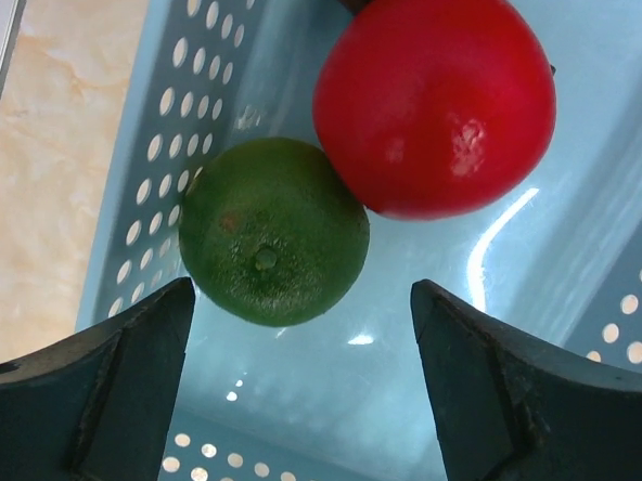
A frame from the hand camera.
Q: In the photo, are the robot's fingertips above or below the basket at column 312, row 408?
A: above
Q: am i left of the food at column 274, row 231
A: nope
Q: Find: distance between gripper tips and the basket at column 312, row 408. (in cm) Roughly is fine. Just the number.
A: 11
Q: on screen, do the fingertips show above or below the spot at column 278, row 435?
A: above
